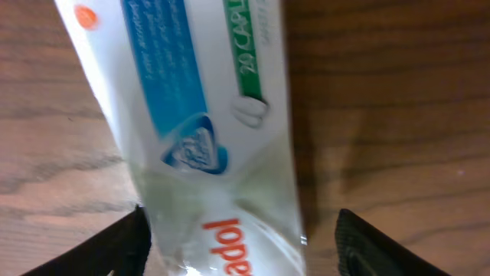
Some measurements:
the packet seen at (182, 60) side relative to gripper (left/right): left
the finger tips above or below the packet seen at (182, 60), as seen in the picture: below
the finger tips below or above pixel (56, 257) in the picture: above
